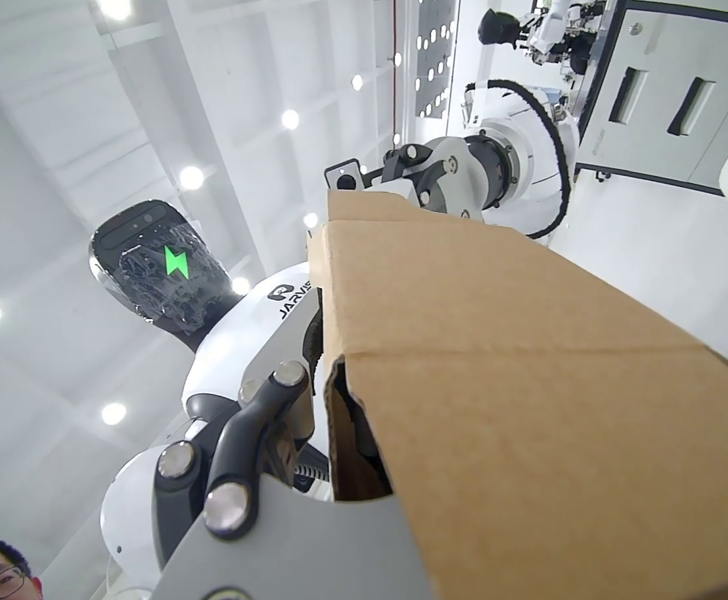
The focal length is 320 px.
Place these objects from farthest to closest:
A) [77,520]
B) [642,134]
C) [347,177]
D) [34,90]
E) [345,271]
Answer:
[77,520] → [34,90] → [642,134] → [347,177] → [345,271]

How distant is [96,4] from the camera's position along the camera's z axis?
234.0cm

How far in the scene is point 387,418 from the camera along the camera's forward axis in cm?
6.2

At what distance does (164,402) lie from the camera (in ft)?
11.38

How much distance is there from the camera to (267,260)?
413.6 cm

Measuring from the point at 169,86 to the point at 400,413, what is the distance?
13.239ft

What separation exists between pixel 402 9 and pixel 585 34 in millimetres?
5203

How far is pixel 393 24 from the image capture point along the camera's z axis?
17.192ft

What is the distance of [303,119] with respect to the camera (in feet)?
13.80

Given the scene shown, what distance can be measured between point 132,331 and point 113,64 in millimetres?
2412

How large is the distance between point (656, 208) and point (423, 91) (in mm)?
5093

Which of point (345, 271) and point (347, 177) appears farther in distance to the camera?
point (347, 177)

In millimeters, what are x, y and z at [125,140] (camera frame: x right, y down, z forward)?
(-2060, -1374, 2574)

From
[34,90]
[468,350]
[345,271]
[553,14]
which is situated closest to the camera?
[468,350]

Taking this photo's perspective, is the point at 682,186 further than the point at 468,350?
Yes

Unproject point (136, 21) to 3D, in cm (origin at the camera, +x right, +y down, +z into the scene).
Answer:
(-208.1, -254.4, 259.9)

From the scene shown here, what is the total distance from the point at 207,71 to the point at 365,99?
9.171ft

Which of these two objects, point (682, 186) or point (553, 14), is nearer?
point (682, 186)

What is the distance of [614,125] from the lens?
725mm

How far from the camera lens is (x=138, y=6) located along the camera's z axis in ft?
8.51

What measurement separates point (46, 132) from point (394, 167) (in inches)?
129.51

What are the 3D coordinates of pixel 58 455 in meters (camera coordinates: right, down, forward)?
(-2.835, 1.454, 2.735)

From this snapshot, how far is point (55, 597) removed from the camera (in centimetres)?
273.5
